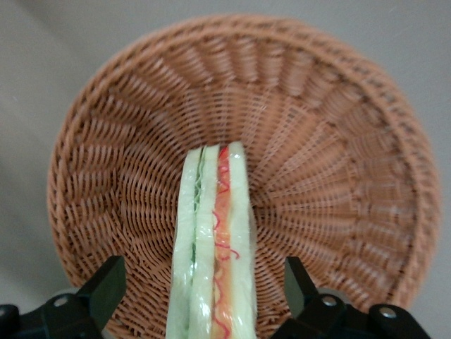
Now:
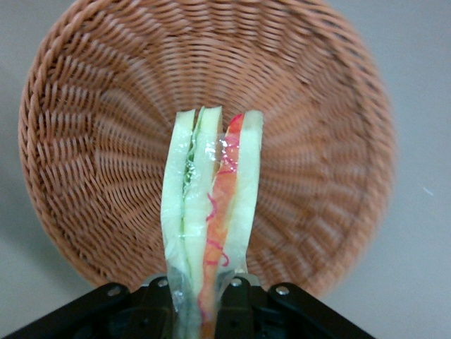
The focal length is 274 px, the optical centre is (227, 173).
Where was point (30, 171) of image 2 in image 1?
[60, 234]
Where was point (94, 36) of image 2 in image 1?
[119, 97]
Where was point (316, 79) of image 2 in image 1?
[344, 120]
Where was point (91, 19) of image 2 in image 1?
[117, 83]
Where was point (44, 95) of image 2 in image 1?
[71, 159]
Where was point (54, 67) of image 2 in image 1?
[81, 131]
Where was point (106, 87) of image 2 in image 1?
[130, 141]
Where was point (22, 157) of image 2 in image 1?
[51, 222]
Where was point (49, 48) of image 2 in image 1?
[76, 114]
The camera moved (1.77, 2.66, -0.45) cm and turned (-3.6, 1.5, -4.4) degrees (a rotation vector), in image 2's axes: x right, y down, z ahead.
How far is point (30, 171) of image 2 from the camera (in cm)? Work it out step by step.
Match in image 1: (60, 234)
Lens distortion: small
Without the rotation = (60, 234) rotated by (3.6, -1.5, 4.4) degrees = (48, 204)
Disparity in y = 204 - 171 = 33 px
Pixels from centre = 204 - 173 = 31 px
Depth = (focal length * move down - pixels from centre * move ahead) / disparity = (274 * 2.66 - 31 * (-0.45)) / 33 = (728.84 - (-13.95)) / 33 = 742.79 / 33 = 22.5 cm
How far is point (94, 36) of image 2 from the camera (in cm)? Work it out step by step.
Match in image 1: (119, 97)
Lens distortion: small
Without the rotation = (119, 97) rotated by (3.6, -1.5, 4.4) degrees = (115, 69)
Disparity in y = 69 - 36 = 33 px
Pixels from centre = 69 - 173 = -104 px
Depth = (focal length * move down - pixels from centre * move ahead) / disparity = (274 * 2.66 - (-104) * (-0.45)) / 33 = (728.84 - 46.8) / 33 = 682.04 / 33 = 20.7 cm
